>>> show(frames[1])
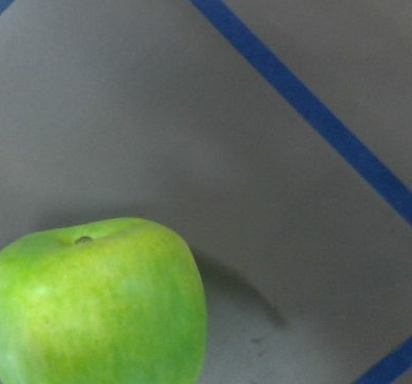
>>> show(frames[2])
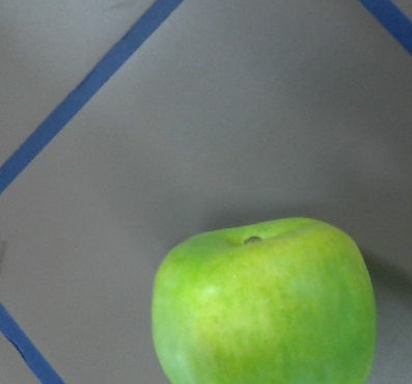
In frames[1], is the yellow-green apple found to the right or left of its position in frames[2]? left
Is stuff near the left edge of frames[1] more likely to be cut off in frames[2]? no
